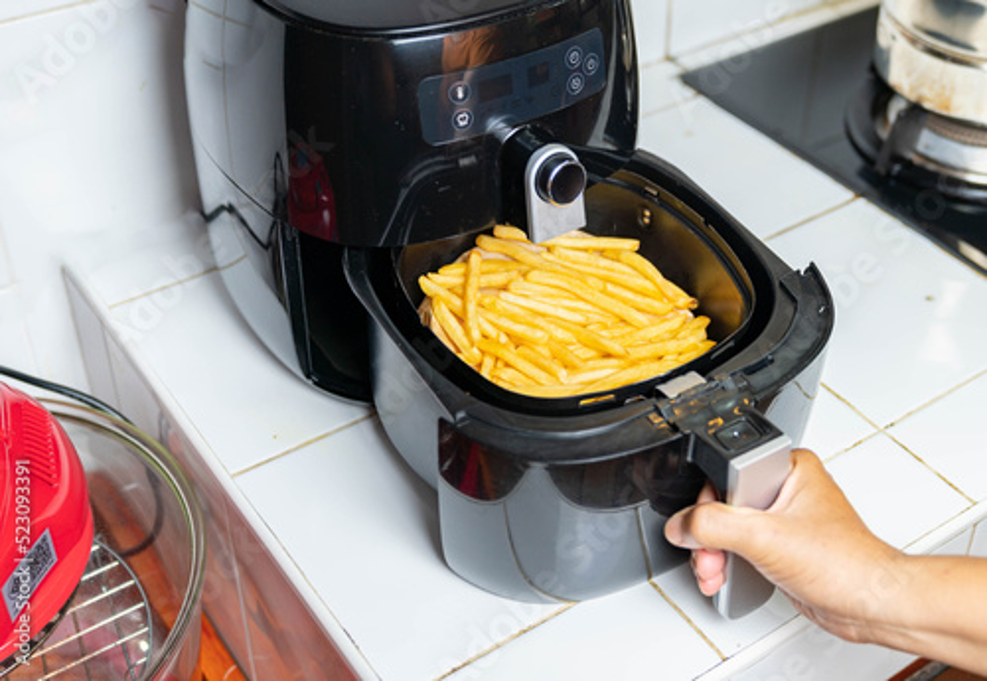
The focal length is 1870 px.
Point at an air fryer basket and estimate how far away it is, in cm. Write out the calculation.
Pixel: (603, 220)
Edges: (393, 318), (737, 259)
Apparent size = √((737 − 393)² + (318 − 259)²) = 349 px
Physical size ≈ 20.0 cm
Distance = focal length × physical size / apparent size = 1870 × 20.0 / 349 = 107.2 cm
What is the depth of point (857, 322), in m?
1.197
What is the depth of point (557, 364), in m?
1.019
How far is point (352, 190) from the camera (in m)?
0.981
